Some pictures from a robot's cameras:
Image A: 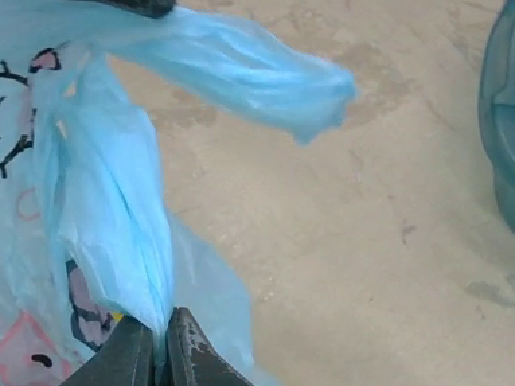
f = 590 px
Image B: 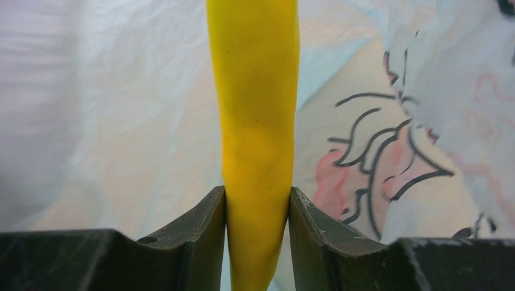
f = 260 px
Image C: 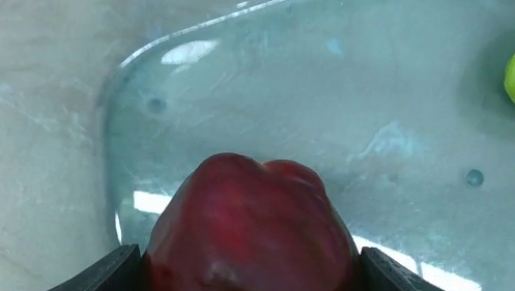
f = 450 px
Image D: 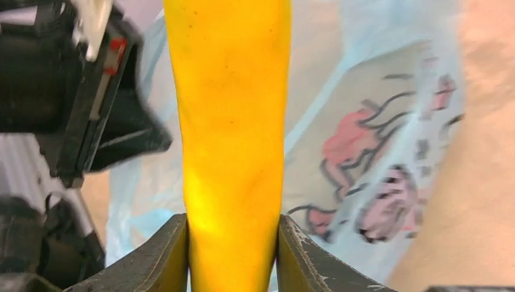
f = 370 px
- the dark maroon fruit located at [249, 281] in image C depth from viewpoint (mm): 106
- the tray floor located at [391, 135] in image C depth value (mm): 187
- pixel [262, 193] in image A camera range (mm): 440
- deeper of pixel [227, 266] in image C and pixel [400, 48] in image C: pixel [400, 48] in image C
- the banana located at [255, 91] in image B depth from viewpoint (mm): 100
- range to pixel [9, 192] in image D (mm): 518
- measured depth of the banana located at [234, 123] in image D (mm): 105
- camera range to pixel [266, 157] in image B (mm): 111
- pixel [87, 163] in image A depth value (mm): 138
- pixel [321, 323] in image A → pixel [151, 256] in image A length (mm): 276
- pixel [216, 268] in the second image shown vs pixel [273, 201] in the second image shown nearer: pixel [216, 268] in the second image shown
